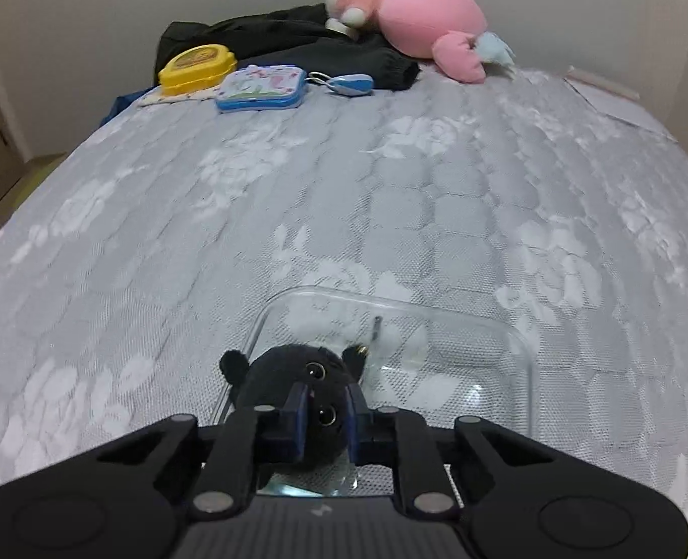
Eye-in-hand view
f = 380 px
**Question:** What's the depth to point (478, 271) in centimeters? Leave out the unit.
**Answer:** 34.6

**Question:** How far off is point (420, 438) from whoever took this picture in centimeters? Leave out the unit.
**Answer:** 7.9

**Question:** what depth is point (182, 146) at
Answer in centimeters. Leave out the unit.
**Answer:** 50.9

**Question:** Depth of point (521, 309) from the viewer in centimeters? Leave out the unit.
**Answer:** 31.7

